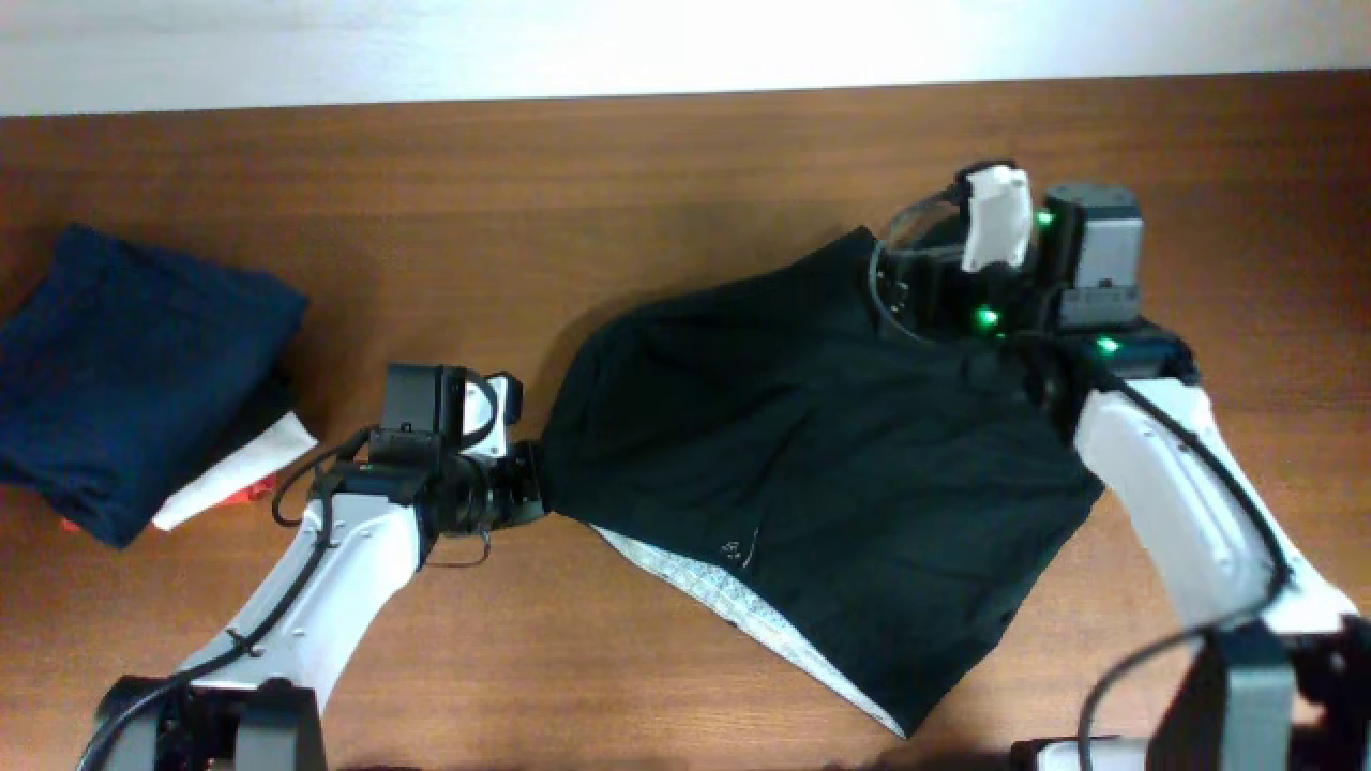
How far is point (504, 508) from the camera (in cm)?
78.3
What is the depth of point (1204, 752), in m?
0.444
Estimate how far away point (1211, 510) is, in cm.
49.6
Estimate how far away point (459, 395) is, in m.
0.723
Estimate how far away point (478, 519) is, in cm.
76.0
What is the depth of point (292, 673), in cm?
45.7
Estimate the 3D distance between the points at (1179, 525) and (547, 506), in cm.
46.2
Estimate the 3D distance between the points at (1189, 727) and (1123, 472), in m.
0.151
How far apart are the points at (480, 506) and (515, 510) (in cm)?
4.3
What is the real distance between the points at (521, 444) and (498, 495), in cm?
4.6
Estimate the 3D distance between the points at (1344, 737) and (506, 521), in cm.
56.6
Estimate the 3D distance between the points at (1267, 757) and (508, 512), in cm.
54.2
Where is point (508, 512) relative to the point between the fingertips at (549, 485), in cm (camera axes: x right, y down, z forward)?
-1.9, 1.2, -10.0
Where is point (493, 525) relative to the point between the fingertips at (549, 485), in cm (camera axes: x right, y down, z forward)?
-3.2, 2.4, -9.5
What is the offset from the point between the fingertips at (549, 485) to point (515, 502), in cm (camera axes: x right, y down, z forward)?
-1.3, 0.3, -10.2
